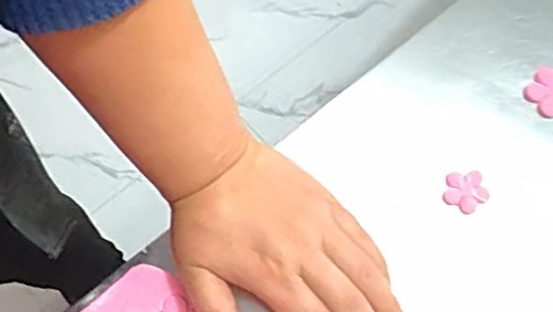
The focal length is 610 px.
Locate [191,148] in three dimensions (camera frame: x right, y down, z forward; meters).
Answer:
(-0.042, -0.004, 0.309)

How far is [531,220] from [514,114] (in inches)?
2.75

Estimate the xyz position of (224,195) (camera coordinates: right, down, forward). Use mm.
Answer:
(-28, 21, 329)

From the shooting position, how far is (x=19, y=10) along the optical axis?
23.2 centimetres

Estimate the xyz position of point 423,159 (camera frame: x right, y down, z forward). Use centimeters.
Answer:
(9.8, 0.2, 40.6)

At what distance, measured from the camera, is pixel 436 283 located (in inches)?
16.03

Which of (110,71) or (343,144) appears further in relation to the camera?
(343,144)

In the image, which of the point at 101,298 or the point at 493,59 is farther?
the point at 493,59

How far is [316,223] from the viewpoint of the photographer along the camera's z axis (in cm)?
33.1

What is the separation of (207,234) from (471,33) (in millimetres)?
228

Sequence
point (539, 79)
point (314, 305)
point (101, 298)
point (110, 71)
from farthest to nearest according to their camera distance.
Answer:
point (539, 79) > point (101, 298) > point (314, 305) > point (110, 71)

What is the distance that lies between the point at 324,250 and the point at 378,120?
121 millimetres

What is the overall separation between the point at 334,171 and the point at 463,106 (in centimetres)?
9.6

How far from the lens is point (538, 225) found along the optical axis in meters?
0.39

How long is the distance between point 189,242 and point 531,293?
0.23 m

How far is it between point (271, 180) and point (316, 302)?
0.233 ft

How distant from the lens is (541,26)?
1.356 feet

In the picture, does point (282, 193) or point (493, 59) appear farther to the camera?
point (493, 59)

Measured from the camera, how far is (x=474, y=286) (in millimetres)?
403

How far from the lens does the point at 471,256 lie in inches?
15.85

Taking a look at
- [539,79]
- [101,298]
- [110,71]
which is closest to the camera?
[110,71]

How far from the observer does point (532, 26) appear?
16.28 inches

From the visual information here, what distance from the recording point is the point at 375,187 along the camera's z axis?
41.2 centimetres
